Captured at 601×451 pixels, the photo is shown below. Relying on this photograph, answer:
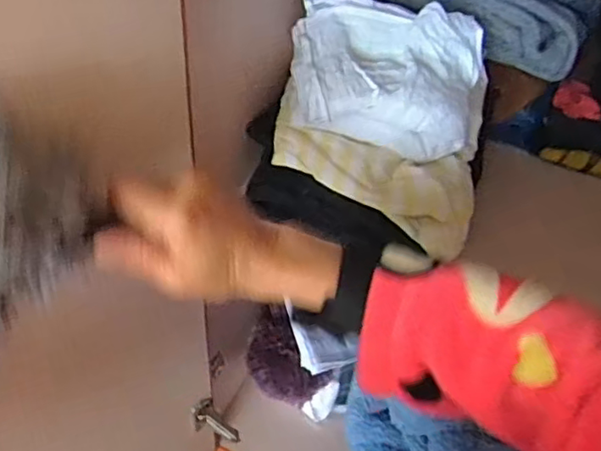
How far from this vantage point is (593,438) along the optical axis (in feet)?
1.148

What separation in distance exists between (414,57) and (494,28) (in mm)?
137

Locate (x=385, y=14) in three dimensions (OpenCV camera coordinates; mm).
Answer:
(88, -228, 658)

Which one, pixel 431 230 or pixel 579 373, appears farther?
pixel 431 230

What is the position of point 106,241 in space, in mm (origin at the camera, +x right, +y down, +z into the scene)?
(-117, 10, 344)

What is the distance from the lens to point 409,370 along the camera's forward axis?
1.325 ft

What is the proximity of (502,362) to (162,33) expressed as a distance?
314 millimetres

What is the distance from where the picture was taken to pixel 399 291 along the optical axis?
1.266ft

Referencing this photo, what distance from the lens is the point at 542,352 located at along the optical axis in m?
0.370

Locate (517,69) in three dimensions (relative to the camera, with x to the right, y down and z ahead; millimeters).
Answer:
(259, -192, 776)

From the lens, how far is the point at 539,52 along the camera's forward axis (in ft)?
2.357

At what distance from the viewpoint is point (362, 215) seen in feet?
2.072

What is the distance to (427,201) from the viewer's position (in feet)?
1.909

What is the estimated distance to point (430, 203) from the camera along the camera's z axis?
1.901ft

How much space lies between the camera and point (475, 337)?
0.376 m

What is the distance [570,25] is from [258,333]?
0.569 meters

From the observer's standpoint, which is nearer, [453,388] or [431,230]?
[453,388]

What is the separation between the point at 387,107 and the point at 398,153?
0.207ft

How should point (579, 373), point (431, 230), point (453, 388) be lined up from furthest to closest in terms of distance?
point (431, 230)
point (453, 388)
point (579, 373)

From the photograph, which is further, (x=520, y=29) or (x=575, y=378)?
(x=520, y=29)

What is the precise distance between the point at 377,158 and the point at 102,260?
343mm

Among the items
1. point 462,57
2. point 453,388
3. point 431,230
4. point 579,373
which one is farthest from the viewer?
point 462,57

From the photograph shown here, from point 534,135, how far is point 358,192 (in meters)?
0.325
